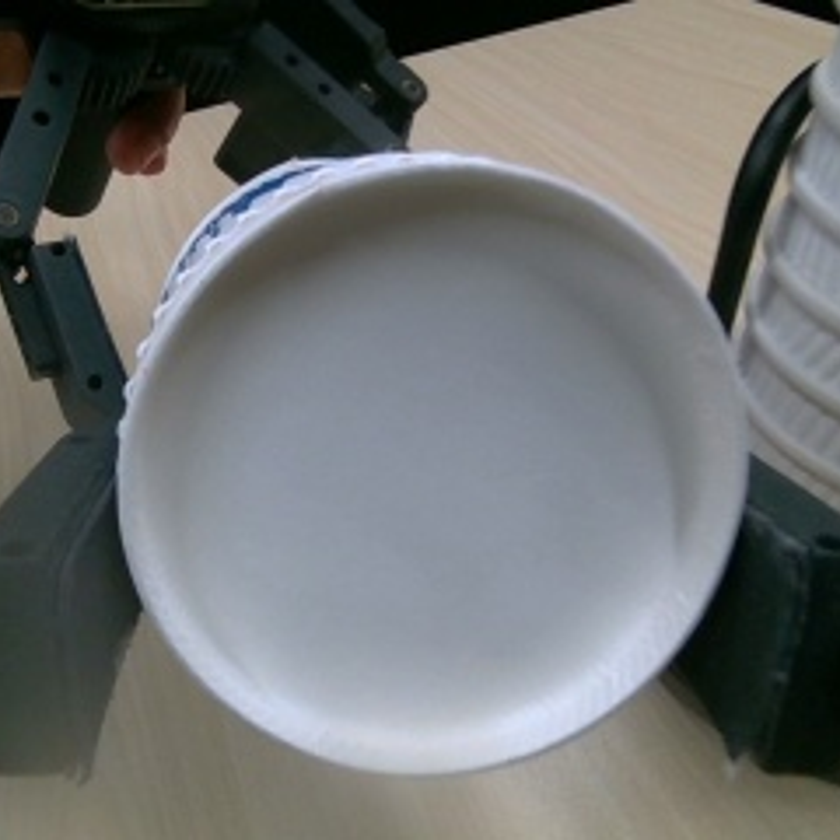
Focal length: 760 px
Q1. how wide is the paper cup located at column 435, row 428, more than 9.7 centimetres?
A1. No.

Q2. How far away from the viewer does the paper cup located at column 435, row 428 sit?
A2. About 0.076 metres.

